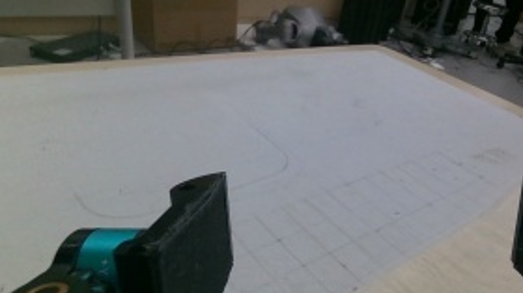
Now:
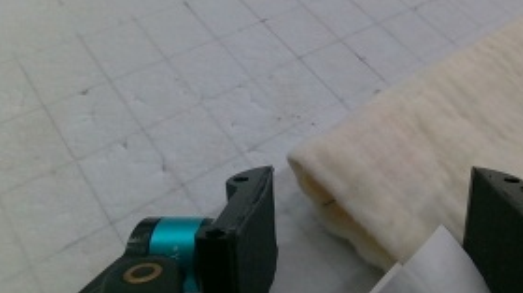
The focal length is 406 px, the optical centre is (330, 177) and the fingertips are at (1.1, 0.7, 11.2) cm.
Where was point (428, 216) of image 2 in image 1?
out of view
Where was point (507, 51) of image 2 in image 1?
[434, 262]
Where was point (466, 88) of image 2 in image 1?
[409, 287]
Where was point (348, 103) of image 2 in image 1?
out of view
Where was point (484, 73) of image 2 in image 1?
[421, 277]
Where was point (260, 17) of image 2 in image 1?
[277, 237]
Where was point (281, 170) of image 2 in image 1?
out of view
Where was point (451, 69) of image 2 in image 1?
[399, 275]
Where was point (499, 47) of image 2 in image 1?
[429, 260]
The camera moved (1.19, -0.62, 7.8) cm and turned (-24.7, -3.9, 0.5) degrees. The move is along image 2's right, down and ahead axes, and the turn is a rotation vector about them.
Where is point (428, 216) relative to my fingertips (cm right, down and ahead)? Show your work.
In image 1: out of view, so can't triangulate
Estimated depth ≈ 10.3 cm
Right of the camera = (x - centre x) · depth / focal length = (428 - 330) · 10.3 / 406 = 2.5 cm
Down from the camera = (y - centre y) · depth / focal length = (216 - 177) · 10.3 / 406 = 1.0 cm
Offset = (right, down, depth) - fingertips = (2.5, 1.0, 10.3) - (1.1, 0.7, 11.2) = (1.4, 0.3, -0.9) cm
Between the fingers? yes
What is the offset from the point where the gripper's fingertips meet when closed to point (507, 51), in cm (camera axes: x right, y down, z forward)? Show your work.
In image 1: (434, 262)
Lens distortion: small
Without the rotation = (434, 262) rotated by (24.7, 3.9, -0.5) degrees = (465, 83)
Shift in x = 465 - 507 = -42 px
Pixels from centre = 465 - 330 = 135 px
Depth = (focal length · move right - pixels from centre · move ahead) / shift = (406 · 1.19 - 135 · 7.8) / (-42) = (483.14 - 1053) / (-42) = -569.86 / (-42) = 13.6 cm
Right of the camera = (x - centre x) · depth / focal length = (507 - 330) · 13.6 / 406 = 5.9 cm
Down from the camera = (y - centre y) · depth / focal length = (51 - 177) · 13.6 / 406 = -4.2 cm
Offset = (right, down, depth) - fingertips = (5.9, -4.2, 13.6) - (1.1, 0.7, 11.2) = (4.8, -4.9, 2.4) cm
Between the fingers? no
